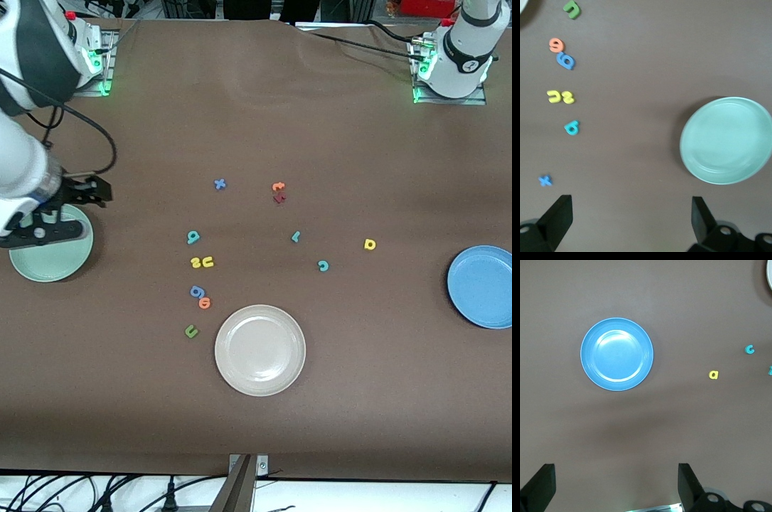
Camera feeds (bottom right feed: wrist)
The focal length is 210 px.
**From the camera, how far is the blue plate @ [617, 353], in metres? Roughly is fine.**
That's 0.58m.

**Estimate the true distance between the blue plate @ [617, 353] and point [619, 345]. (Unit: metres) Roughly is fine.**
Estimated: 0.02m.

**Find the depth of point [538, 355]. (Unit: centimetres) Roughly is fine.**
Looks like 56cm.

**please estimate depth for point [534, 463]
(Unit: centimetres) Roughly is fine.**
Its depth is about 62cm.

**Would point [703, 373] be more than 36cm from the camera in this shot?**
yes

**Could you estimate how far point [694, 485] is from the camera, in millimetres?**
Estimated at 119mm.

